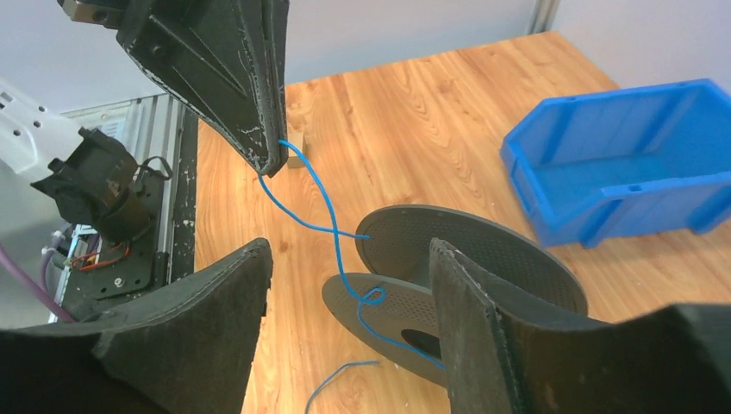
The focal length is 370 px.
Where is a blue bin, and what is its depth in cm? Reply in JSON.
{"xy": [615, 155], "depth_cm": 52.1}
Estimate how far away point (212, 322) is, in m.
0.093
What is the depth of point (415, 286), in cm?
22.1
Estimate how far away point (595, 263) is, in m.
0.431
